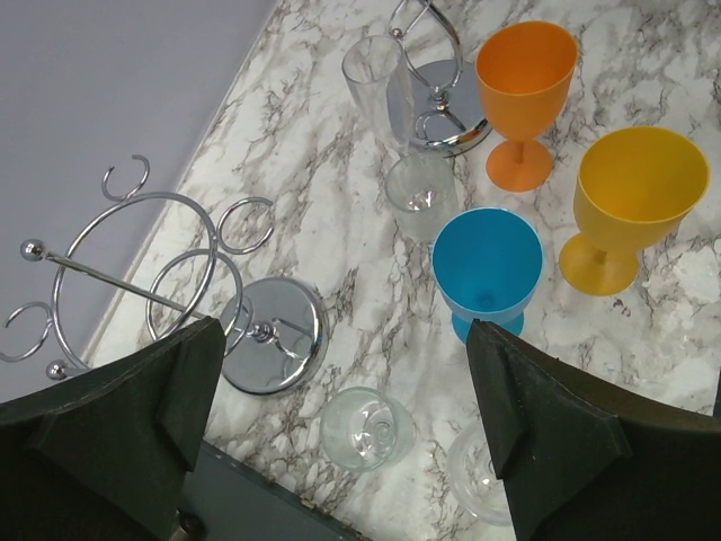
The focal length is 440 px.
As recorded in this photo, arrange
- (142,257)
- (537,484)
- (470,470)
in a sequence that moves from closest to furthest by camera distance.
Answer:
(537,484), (470,470), (142,257)

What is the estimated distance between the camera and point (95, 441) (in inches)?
3.16

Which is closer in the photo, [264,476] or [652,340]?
[652,340]

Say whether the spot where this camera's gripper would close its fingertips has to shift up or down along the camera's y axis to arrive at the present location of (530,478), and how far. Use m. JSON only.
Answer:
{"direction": "down", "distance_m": 0.027}

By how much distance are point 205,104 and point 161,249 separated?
247 millimetres

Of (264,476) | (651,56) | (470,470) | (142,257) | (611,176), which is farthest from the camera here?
(142,257)

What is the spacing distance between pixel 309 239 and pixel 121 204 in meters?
0.256

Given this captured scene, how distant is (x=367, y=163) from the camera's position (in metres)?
0.593

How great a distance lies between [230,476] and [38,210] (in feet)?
1.272

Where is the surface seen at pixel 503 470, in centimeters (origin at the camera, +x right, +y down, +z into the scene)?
(3.7, 5.2, 11.7)

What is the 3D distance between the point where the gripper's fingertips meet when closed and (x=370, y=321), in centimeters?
36.6

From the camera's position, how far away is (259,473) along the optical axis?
48.0cm

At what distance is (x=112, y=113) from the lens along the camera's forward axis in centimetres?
57.3

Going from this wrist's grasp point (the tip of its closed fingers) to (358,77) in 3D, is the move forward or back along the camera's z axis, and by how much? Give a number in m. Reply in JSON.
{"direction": "forward", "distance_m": 0.237}

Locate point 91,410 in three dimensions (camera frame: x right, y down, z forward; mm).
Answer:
(-49, 24, 79)

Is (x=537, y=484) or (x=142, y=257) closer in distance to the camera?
(x=537, y=484)

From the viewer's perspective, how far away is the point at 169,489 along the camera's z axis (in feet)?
0.362

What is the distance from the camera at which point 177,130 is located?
67.0 cm

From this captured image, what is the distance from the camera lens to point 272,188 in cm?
62.5

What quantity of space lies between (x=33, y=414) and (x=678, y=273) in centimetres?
52.3

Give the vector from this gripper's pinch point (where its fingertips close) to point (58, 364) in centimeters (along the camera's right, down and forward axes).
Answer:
(-19.4, 3.9, 13.8)

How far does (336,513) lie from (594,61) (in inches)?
24.15

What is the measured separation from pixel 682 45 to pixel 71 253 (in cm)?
68.9

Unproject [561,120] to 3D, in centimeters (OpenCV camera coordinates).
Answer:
(24.1, -19.0, 53.5)

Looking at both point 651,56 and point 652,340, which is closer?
point 652,340

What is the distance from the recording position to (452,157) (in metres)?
0.559

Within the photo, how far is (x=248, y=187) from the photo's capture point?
0.639 meters
